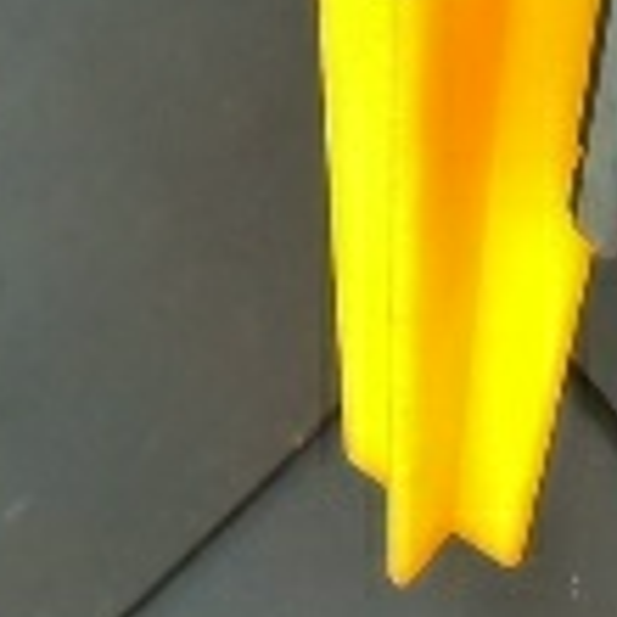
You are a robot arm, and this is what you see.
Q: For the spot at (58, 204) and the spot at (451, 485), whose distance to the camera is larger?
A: The spot at (58, 204)
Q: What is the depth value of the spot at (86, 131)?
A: 13.6 inches
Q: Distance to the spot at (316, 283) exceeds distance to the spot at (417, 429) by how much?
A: 7.6 inches
